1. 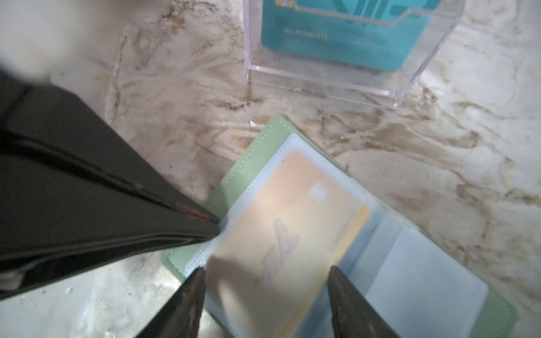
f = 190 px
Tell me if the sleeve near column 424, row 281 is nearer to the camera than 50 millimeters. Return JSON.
{"value": false}

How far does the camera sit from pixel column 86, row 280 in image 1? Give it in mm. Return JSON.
{"value_mm": 107}

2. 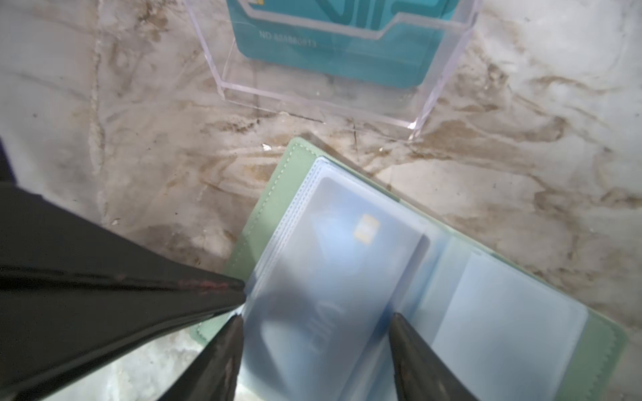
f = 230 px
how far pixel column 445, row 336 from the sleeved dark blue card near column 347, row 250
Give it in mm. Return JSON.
{"value_mm": 51}

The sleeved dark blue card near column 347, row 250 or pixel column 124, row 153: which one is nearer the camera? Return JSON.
{"value": "sleeved dark blue card near column 347, row 250"}

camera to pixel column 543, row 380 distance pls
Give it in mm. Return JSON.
{"value_mm": 90}

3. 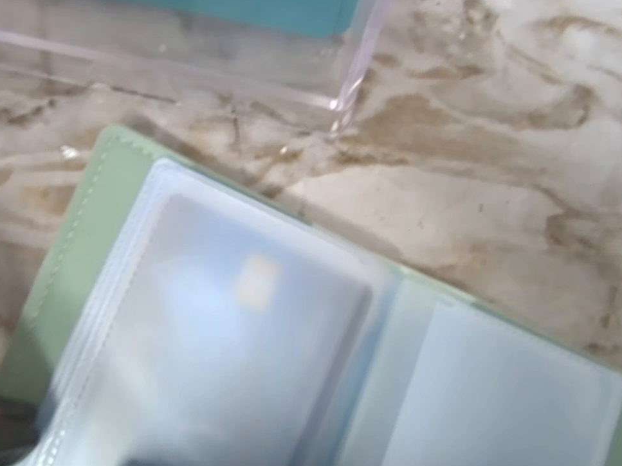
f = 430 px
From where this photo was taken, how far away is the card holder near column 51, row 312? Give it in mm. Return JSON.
{"value_mm": 96}

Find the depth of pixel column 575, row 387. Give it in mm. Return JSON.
{"value_mm": 115}

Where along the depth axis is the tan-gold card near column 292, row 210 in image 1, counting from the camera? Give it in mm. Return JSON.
{"value_mm": 103}

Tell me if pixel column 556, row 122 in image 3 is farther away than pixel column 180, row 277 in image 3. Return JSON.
{"value": true}

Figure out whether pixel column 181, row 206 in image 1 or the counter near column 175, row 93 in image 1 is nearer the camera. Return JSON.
{"value": "pixel column 181, row 206 in image 1"}

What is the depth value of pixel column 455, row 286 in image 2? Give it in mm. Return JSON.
{"value_mm": 93}

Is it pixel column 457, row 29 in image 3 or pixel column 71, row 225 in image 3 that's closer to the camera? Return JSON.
{"value": "pixel column 71, row 225 in image 3"}

